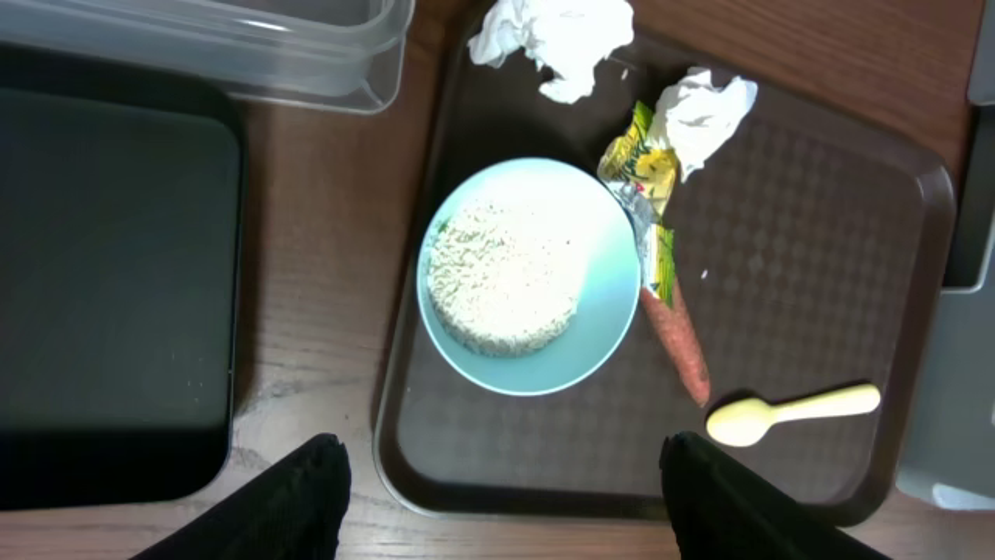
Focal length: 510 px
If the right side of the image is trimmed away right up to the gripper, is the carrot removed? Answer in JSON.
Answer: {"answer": "yes"}
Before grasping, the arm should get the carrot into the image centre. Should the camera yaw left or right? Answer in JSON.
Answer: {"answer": "right"}
